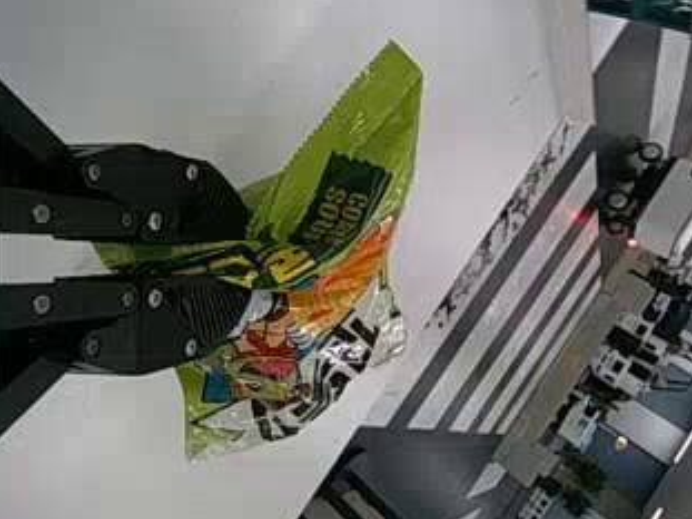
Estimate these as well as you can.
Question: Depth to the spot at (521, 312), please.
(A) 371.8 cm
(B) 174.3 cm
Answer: A

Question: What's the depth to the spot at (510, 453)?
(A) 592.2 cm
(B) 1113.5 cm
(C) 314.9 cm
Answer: A

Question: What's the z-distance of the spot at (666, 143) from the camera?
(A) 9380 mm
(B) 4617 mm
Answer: B

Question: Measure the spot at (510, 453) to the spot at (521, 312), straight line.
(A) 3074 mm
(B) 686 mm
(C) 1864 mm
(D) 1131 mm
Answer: A

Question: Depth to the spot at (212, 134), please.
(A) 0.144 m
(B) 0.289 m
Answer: B

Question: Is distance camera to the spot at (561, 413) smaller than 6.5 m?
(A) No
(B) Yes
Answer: A

